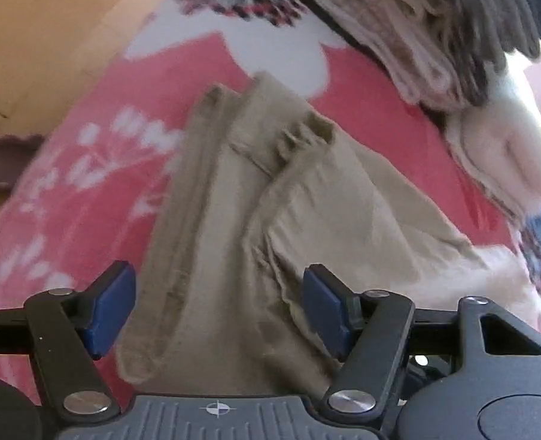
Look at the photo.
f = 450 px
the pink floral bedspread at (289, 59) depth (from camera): 332 mm
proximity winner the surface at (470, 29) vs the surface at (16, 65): The surface at (470, 29)
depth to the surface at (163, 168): 234 mm
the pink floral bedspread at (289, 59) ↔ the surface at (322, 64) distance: 39 mm
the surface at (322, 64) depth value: 358 mm
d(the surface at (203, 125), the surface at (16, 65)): 608 mm
